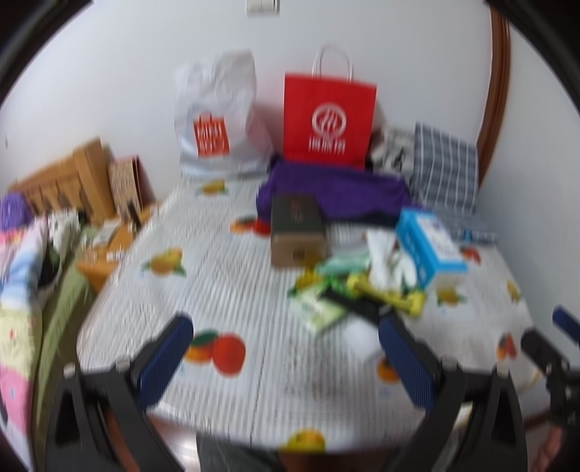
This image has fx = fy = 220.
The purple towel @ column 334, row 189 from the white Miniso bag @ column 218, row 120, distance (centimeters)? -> 31.6cm
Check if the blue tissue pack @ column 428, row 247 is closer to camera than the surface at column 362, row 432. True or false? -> False
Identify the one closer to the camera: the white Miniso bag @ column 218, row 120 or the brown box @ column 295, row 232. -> The brown box
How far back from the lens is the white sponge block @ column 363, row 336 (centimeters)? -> 23.8cm
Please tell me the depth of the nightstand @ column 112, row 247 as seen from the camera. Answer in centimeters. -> 58.6cm
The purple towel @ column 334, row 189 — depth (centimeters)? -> 51.7cm
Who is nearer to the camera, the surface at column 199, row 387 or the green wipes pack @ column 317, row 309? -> The surface at column 199, row 387
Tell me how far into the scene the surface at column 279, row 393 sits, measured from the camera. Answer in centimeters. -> 21.2cm
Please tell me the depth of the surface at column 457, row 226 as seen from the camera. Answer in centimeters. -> 42.8cm
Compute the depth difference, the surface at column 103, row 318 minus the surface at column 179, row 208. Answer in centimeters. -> -19.8cm
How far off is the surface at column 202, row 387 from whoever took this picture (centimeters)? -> 20.9cm
